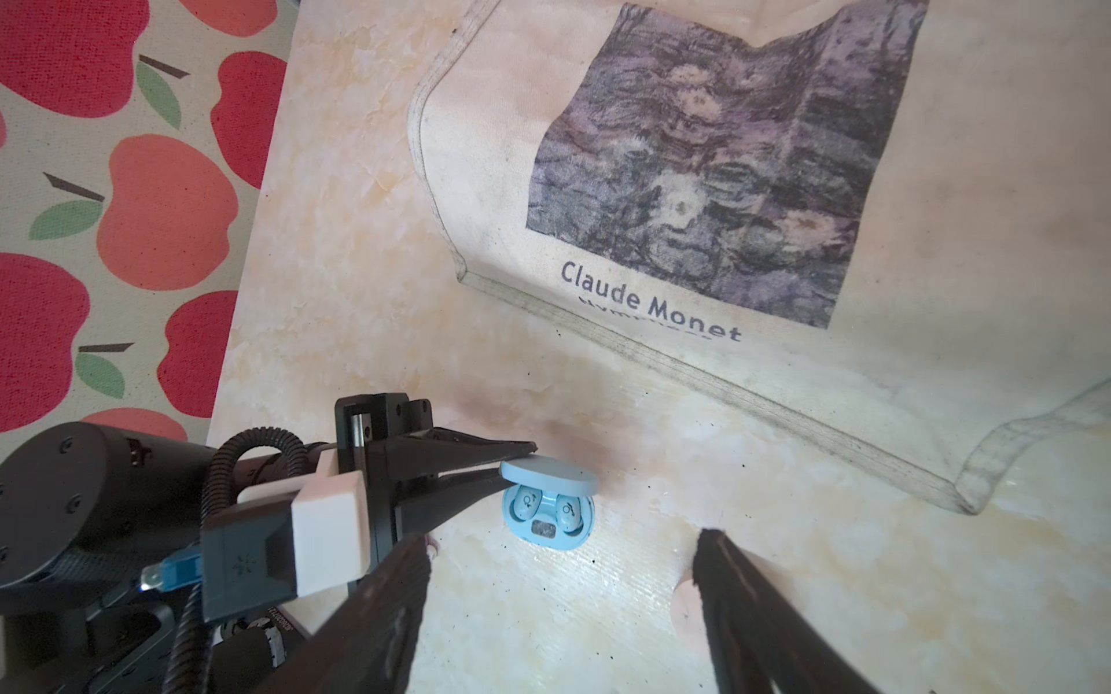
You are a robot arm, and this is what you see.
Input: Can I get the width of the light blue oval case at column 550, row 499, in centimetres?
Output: 5.2
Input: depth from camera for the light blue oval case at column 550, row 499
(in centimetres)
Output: 22.2
